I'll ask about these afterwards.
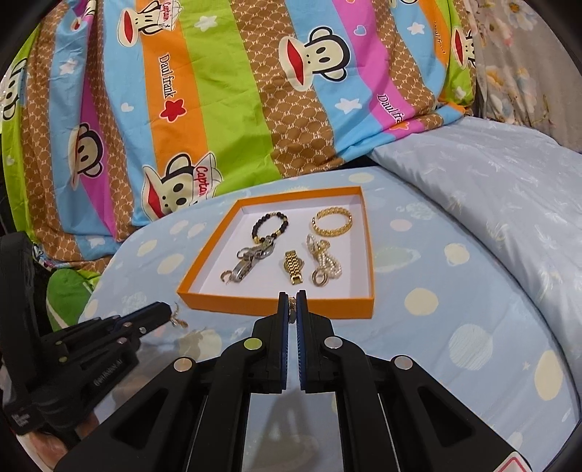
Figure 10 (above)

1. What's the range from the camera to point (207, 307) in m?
About 0.23 m
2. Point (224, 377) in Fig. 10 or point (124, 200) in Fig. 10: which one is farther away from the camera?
Point (124, 200) in Fig. 10
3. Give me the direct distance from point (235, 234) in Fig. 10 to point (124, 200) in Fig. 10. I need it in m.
About 0.40 m
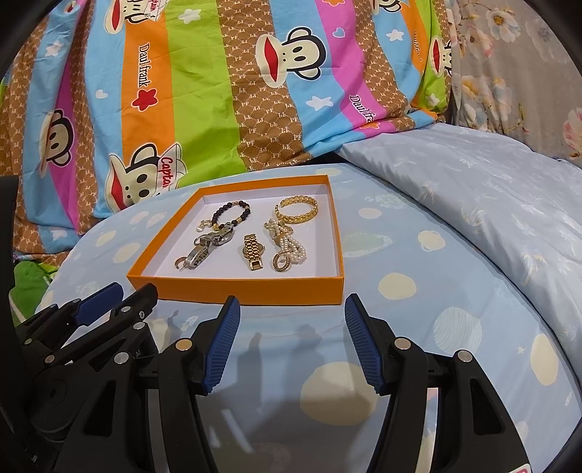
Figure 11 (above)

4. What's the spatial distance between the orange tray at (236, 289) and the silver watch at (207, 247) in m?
About 0.09 m
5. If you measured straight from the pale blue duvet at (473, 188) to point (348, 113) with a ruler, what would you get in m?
About 0.36 m
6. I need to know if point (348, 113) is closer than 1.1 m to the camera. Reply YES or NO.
YES
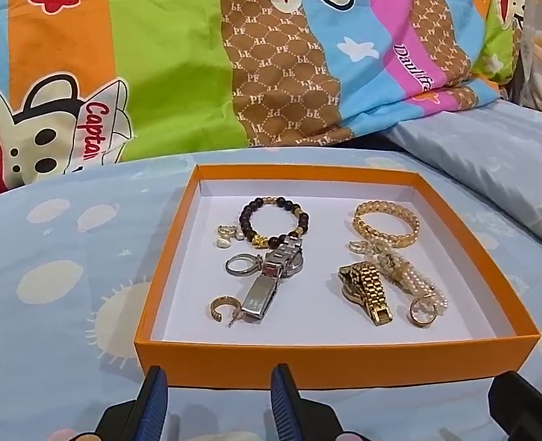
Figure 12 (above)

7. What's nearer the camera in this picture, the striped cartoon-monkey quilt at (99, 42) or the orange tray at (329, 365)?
The orange tray
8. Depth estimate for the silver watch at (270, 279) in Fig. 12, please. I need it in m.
About 0.21 m
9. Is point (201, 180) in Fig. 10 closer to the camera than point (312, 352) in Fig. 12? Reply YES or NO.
NO
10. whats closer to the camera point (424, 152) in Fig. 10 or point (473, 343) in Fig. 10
Point (473, 343) in Fig. 10
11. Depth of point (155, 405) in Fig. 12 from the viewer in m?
About 0.09 m
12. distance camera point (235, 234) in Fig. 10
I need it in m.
About 0.34 m
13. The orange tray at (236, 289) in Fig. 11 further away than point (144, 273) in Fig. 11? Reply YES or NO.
NO
